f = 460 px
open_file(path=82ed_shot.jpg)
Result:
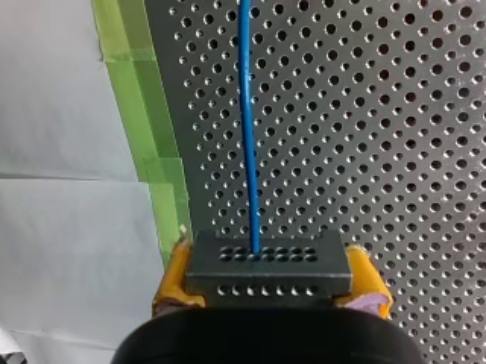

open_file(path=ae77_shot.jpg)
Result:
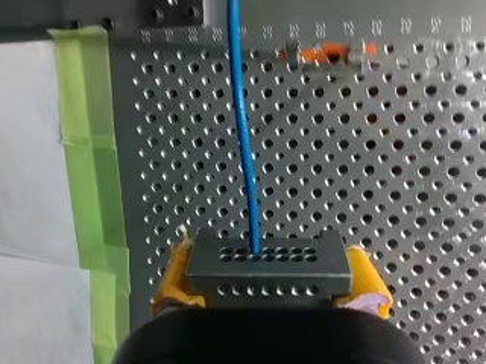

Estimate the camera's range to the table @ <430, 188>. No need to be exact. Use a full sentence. The camera is separated from the table @ <430, 188> by 34 cm.
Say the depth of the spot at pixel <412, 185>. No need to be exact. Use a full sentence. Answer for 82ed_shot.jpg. The picture puts the spot at pixel <412, 185> at a depth of 40 cm.
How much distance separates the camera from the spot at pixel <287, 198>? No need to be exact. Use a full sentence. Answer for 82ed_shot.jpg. The camera sees the spot at pixel <287, 198> at a depth of 44 cm.
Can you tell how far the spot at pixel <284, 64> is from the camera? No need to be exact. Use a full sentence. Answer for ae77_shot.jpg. The picture puts the spot at pixel <284, 64> at a depth of 35 cm.
